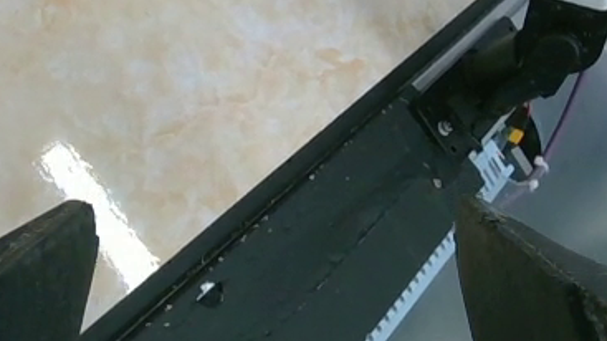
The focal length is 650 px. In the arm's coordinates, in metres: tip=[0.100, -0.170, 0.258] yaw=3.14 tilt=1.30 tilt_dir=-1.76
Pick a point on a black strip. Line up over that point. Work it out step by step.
Black strip: pixel (217, 237)
Going straight down, the gripper lands at: (24, 309)
Offset right in the image: about 0.117 m
Offset up in the image: about 0.052 m
Image right, in the arm's axes = (cos(yaw), sin(yaw)) = (cos(3.14), sin(3.14)) = (-1.000, 0.002)
Image up, in the arm's axes = (-sin(yaw), cos(yaw)) = (-0.002, -1.000)
Move = offset right * image right + offset up * image up = 0.117 * (-1.000, 0.002) + 0.052 * (-0.002, -1.000) = (-0.117, -0.052) m
Goal = tip + move = (0.100, -0.170) + (-0.117, -0.052) = (-0.017, -0.222) m
Length of the move = sqrt((-0.117)^2 + (-0.052)^2) = 0.128 m
Lined up before the move (within 0.02 m)? 0.128 >= 0.02, so no
